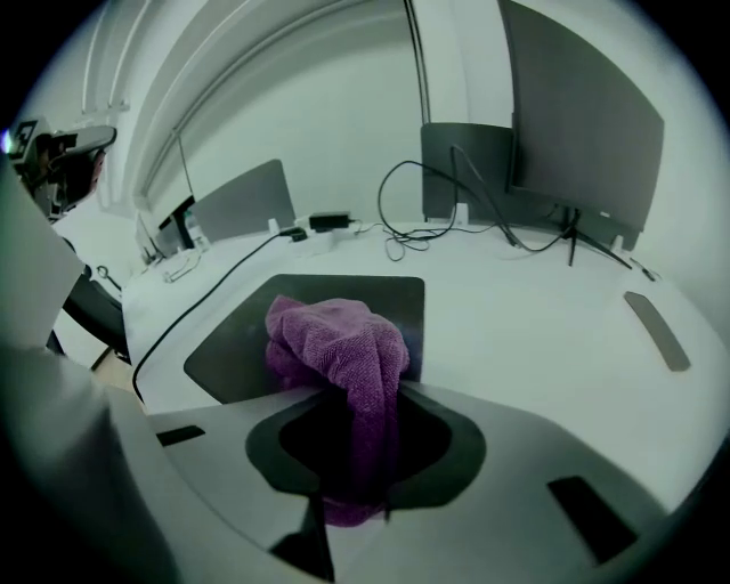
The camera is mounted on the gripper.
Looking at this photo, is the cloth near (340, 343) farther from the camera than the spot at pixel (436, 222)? No.
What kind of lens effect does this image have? Strong fisheye distortion with dark corners.
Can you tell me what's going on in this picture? A gripper is holding a purple cloth over a dark mat on a white desk, with a monitor and some loose cables toward the back.
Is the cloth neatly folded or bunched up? It is bunched up.
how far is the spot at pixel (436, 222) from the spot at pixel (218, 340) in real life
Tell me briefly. Straight line: 52.5 cm.
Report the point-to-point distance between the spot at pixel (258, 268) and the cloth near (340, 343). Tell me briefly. They're about 34.5 cm apart.
